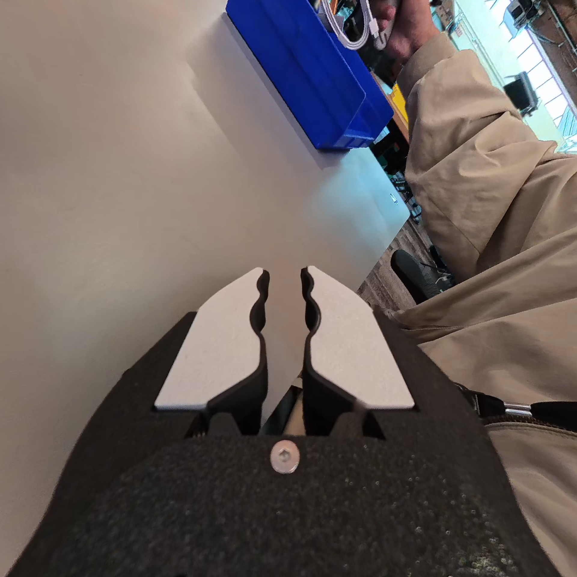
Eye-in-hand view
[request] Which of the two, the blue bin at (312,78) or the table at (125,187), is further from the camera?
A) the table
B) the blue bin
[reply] B)
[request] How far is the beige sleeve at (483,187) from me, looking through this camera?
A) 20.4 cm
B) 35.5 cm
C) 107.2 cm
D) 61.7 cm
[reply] B)
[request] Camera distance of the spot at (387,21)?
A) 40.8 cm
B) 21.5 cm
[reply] A)
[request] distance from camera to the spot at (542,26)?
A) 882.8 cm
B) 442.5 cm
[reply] B)
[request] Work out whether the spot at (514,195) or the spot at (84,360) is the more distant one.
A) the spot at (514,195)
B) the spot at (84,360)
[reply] A)
